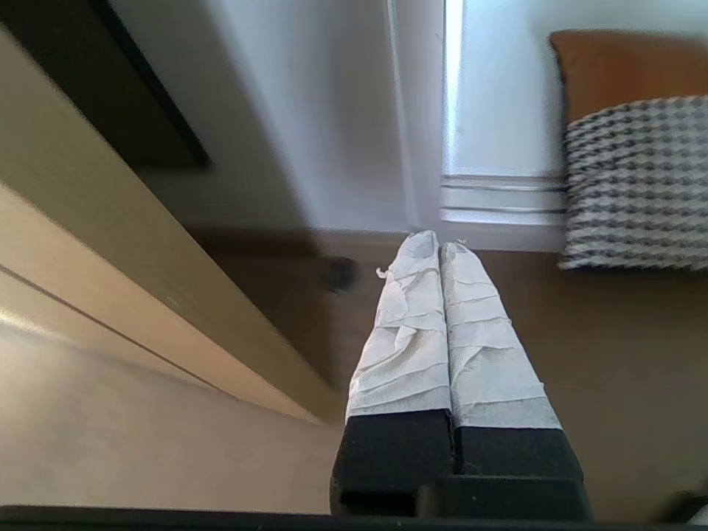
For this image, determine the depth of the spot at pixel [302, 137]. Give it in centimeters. 57.6 centimeters
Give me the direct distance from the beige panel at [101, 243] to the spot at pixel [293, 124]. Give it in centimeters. 35.5 centimeters
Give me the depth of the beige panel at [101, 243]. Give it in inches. 9.4 inches
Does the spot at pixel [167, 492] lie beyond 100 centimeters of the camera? No
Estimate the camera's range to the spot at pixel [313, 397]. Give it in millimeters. 592 millimeters
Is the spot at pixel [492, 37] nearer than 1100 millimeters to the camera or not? Yes
